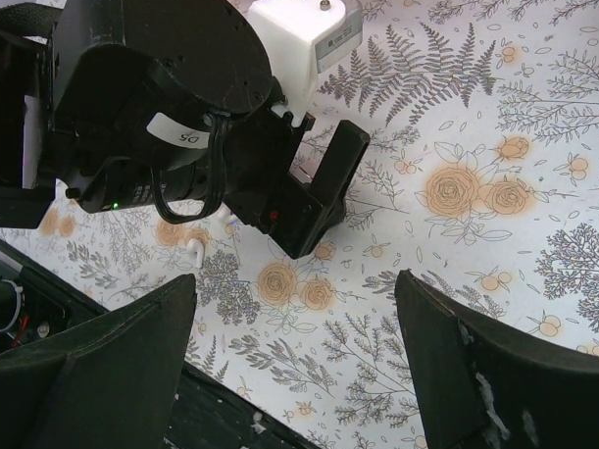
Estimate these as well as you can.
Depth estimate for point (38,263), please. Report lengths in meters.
About 0.507 meters from the camera.
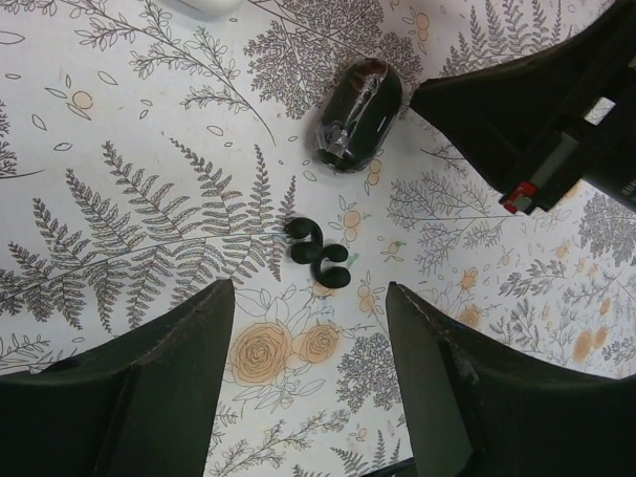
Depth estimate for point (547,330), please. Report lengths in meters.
About 0.418 meters from the camera.
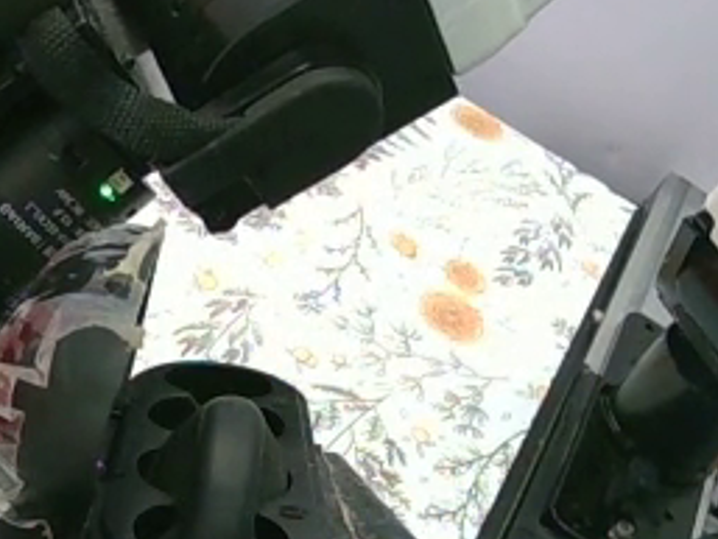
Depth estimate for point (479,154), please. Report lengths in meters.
About 0.753 meters from the camera.
